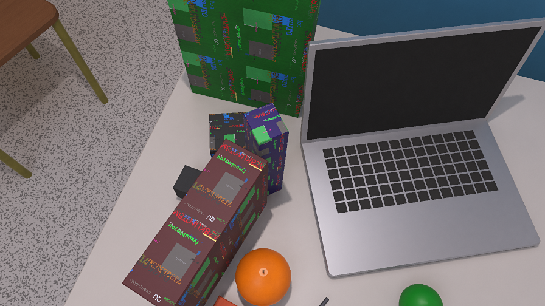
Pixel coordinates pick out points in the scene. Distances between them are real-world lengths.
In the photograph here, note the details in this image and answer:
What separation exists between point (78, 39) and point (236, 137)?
136.6cm

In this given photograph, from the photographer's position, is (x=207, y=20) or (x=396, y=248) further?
(x=396, y=248)

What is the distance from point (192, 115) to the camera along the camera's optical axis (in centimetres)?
70.1

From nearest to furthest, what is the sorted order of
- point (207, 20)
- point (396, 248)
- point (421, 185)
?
point (207, 20) < point (396, 248) < point (421, 185)

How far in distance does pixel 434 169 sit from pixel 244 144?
312 mm

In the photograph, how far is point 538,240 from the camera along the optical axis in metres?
0.606

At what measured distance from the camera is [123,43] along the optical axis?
1.689 m

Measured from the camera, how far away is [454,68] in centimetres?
58.2

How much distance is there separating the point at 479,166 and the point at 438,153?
0.067m

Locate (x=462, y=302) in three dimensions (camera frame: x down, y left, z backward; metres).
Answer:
(0.215, -0.272, -0.576)

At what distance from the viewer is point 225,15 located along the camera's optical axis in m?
0.527

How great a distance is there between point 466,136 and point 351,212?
0.248 metres

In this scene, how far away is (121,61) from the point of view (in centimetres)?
164.9

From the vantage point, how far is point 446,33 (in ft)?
1.728

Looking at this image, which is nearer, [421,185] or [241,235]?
[241,235]

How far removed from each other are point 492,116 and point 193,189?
0.553 metres

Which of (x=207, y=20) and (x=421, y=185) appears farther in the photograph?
(x=421, y=185)

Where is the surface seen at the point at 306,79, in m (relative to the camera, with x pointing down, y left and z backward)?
(-0.102, -0.047, -0.553)

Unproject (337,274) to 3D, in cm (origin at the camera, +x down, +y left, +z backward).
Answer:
(17.5, -9.3, -57.6)

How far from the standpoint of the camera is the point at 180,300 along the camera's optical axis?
16.71 inches

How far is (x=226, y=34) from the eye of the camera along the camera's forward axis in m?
0.560

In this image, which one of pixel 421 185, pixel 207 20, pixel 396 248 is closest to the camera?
pixel 207 20

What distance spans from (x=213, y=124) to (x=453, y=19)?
0.559m
